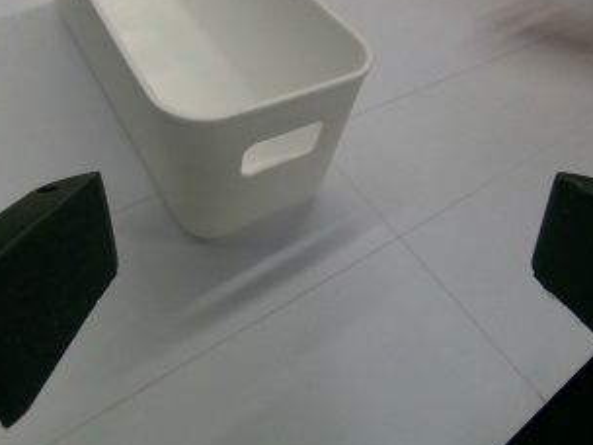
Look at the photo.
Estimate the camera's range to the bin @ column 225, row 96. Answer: Approx. 28.8cm.
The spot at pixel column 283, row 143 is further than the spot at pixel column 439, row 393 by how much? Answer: Approx. 6.7cm.
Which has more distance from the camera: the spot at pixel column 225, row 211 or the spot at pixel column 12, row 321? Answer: The spot at pixel column 225, row 211.
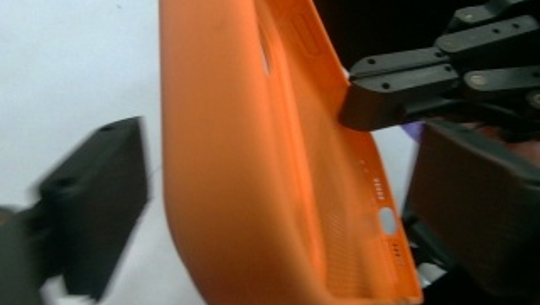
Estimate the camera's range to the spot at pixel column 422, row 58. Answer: Approx. 14.2cm.
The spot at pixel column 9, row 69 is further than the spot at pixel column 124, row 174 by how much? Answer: Approx. 12.7cm.
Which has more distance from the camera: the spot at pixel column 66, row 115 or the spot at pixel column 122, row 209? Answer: The spot at pixel column 66, row 115.
